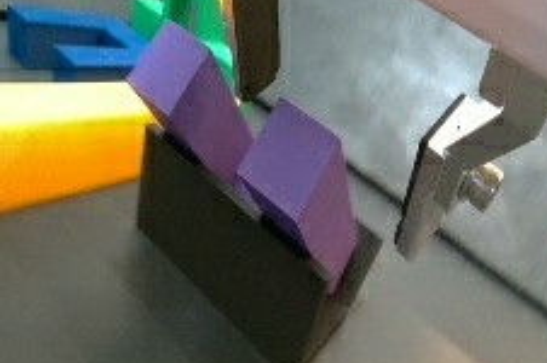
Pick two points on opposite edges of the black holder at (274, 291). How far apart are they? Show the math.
True span ≈ 12.8 cm
Edge pixels: (138, 212), (345, 312)
Span in pixels = √((345 - 138)² + (312 - 212)²) = 230 px
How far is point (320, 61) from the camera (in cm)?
44.5
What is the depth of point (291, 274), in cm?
17.0
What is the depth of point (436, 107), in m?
0.403
